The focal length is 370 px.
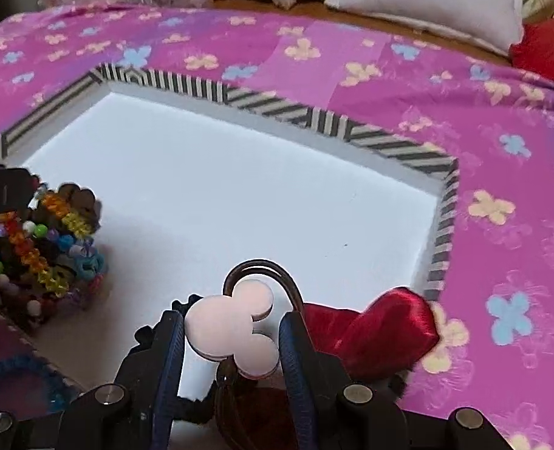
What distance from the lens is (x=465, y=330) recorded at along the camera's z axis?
0.628 ft

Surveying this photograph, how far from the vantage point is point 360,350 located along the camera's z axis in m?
0.156

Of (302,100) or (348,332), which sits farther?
(302,100)

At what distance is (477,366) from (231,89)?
0.835 ft

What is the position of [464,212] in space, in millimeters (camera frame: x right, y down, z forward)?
(139, -9, 251)

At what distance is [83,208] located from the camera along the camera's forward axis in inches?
8.63

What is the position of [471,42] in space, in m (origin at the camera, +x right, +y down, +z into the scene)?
(0.382, -0.342, 0.585)

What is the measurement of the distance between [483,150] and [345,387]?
0.302 meters

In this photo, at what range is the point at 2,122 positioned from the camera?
0.329 m

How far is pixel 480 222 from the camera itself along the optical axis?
0.246 m

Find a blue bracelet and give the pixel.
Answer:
[20,386]

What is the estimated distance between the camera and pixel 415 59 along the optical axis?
41.1 cm

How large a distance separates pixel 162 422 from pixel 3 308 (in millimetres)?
153

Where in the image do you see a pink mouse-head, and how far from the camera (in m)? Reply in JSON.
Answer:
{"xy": [231, 329], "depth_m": 0.122}

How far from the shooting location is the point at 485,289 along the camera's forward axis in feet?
0.685

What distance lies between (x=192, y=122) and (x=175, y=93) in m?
0.033

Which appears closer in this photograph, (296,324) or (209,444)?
(296,324)

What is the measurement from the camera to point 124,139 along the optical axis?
28.9 centimetres

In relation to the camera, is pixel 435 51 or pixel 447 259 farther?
pixel 435 51
